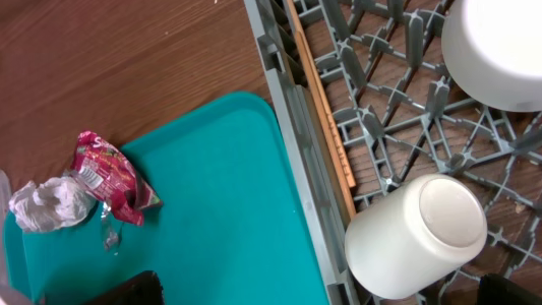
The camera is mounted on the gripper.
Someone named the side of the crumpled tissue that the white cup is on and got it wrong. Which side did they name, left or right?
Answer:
left
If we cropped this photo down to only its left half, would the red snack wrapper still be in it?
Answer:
yes
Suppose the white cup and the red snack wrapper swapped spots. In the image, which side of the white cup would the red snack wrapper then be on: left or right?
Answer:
right
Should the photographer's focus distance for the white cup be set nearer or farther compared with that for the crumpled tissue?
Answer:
nearer
